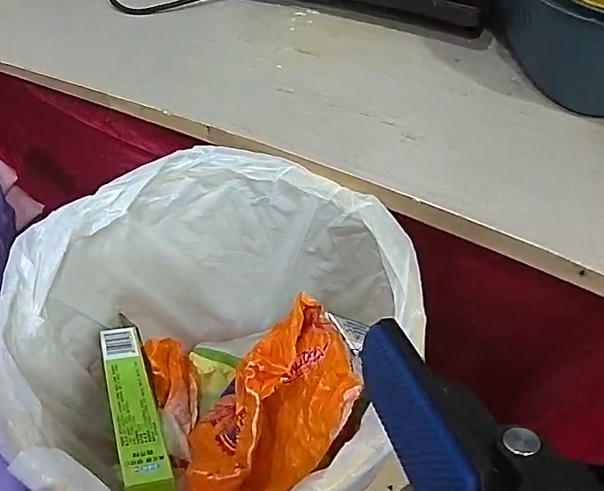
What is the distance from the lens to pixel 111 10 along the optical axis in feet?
1.843

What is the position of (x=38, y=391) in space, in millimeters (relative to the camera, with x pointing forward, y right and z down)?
(277, -146, 87)

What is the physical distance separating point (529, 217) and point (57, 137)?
0.644m

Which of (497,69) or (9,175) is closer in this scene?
(497,69)

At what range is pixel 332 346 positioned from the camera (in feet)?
0.923

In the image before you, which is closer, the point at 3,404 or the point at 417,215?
the point at 3,404

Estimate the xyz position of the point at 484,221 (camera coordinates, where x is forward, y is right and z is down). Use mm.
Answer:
(317, 111, -12)

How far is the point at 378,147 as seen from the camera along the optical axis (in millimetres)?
368

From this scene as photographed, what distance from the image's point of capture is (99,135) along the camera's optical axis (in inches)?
24.78

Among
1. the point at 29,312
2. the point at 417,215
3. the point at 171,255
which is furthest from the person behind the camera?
the point at 171,255

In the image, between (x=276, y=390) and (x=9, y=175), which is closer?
(x=276, y=390)

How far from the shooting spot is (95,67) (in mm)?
471

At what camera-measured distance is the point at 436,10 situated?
0.446 metres

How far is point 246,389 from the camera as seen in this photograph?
26.9 cm

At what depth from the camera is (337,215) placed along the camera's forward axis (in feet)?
1.160

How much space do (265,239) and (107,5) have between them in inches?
15.29

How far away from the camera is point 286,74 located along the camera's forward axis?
0.437m

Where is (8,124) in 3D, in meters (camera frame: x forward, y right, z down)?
(0.766, -0.467, -0.192)

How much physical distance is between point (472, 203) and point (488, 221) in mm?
17

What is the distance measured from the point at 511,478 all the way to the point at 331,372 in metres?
0.198

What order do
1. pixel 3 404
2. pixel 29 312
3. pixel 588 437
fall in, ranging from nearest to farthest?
pixel 3 404, pixel 29 312, pixel 588 437

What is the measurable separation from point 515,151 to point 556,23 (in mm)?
97

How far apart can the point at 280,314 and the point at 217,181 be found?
12.6 cm
